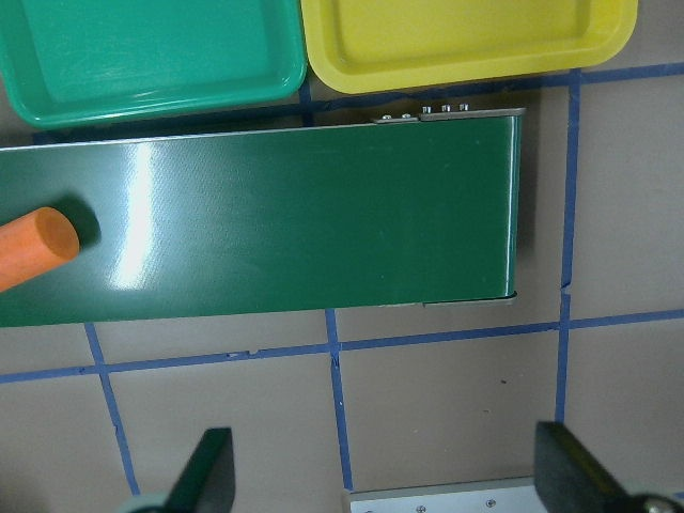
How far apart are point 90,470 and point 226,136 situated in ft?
1.418

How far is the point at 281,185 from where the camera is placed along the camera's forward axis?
1.289 feet

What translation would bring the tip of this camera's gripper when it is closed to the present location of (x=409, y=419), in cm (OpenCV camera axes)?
(6.0, 12.1, 38.5)

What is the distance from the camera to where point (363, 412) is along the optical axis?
1.775 ft

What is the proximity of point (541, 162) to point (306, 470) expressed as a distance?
0.414 m

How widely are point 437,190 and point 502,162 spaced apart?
2.14 inches

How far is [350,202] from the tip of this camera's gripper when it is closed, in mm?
258

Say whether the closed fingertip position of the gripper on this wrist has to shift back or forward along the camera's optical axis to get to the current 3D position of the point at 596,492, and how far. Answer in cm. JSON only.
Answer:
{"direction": "back", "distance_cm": 5.0}

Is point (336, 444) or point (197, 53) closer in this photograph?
point (197, 53)

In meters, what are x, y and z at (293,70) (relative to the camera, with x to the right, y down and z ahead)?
(-0.042, -0.154, 0.410)

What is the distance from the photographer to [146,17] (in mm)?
416

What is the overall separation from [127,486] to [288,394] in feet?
0.743

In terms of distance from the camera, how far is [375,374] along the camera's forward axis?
52.6cm

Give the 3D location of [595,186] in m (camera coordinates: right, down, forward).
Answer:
(0.235, -0.066, 0.465)

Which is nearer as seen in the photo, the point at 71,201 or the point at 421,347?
the point at 71,201

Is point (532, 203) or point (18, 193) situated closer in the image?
point (18, 193)

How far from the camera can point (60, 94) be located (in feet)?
1.423

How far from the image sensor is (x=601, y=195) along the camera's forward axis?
46.7cm

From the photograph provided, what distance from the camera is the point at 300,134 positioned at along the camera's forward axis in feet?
1.247

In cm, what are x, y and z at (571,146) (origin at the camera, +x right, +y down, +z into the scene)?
(20.7, -10.0, 45.3)

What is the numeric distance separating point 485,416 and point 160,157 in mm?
420

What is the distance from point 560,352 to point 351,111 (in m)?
0.327

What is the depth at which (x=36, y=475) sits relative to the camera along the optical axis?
566 millimetres

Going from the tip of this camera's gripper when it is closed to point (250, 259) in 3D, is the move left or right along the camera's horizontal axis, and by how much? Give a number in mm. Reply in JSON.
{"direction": "left", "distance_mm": 89}

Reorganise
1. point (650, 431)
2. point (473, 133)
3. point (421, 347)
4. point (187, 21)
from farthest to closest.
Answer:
point (650, 431)
point (421, 347)
point (187, 21)
point (473, 133)

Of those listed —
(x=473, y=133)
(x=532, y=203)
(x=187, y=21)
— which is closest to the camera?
(x=473, y=133)

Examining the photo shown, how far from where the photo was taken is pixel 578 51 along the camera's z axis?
0.400 metres
